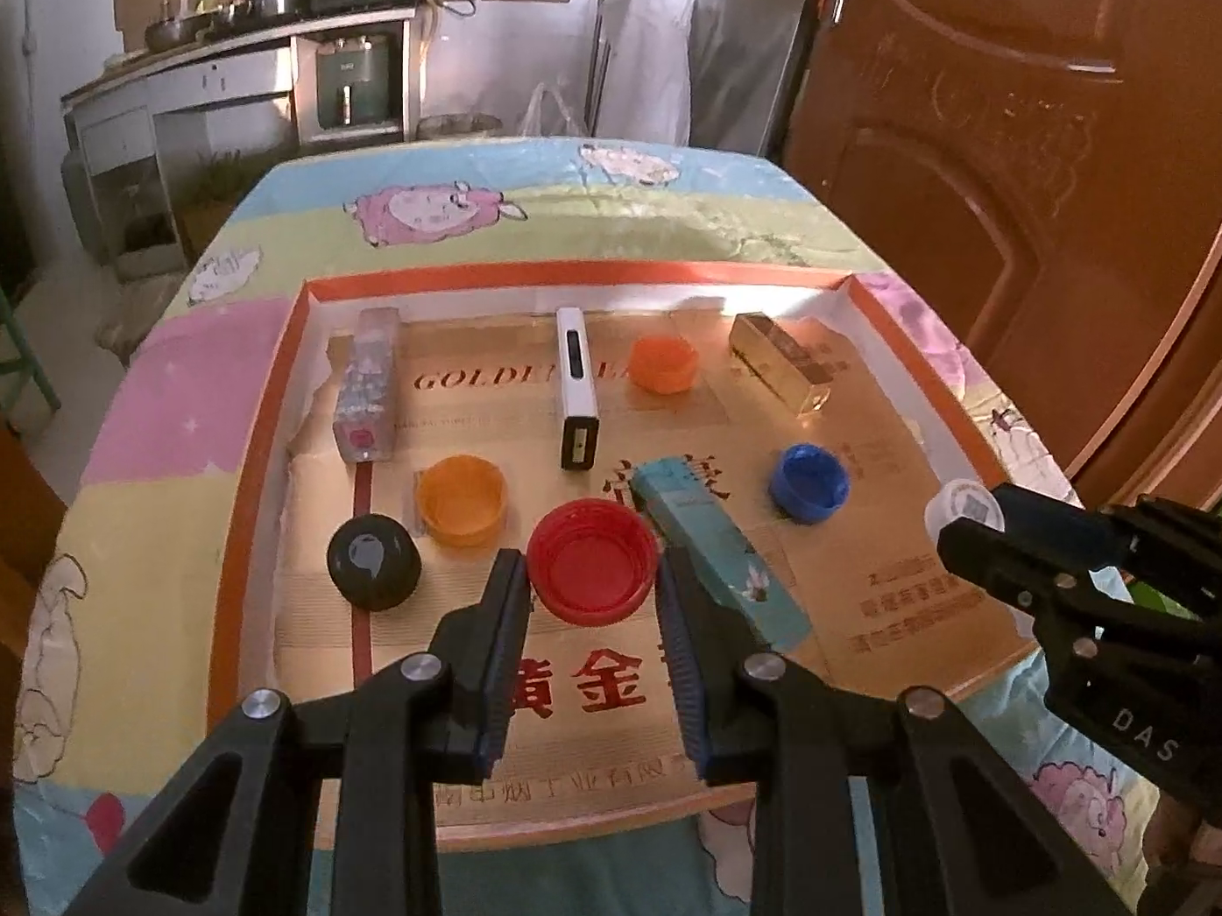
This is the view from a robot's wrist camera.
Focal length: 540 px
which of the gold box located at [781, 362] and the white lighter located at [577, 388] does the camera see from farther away The gold box, I'd say.
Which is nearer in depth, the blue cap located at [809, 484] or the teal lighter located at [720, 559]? The teal lighter is the nearer one.
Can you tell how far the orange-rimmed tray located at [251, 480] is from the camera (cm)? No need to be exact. Roughly 15 cm.
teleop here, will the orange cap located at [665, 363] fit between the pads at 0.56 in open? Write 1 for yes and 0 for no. 0
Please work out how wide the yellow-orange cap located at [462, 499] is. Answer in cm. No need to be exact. 3 cm or so.
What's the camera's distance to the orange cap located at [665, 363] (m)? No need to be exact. That's 0.23 m.
